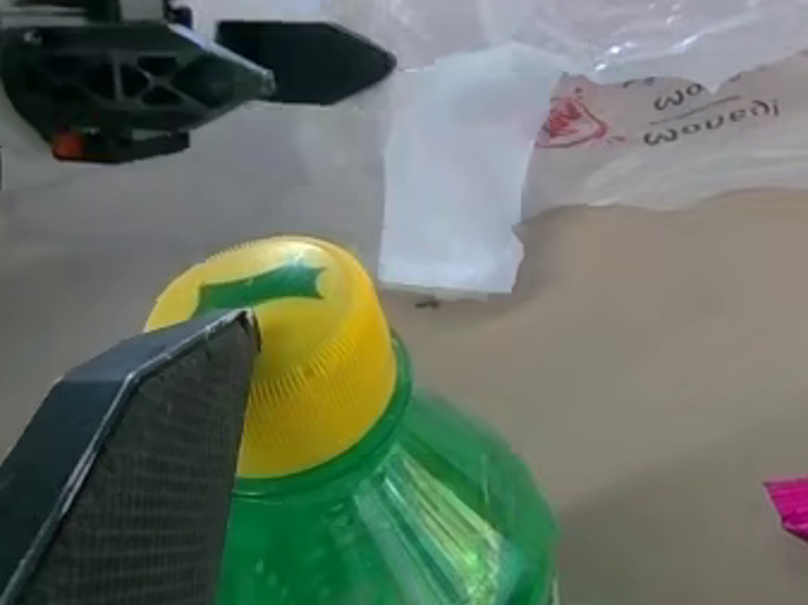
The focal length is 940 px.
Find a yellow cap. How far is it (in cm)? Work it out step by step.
Location: (323, 383)
Edges: (227, 251), (348, 447)
Size in the image = √((348 - 227)² + (447 - 251)²) = 230 px
Real size ≈ 2.8 cm
Depth = focal length × real size / size in the image = 940 × 2.8 / 230 = 11.4 cm
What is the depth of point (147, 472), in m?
0.072
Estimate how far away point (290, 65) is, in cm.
32.9
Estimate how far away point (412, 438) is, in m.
0.130
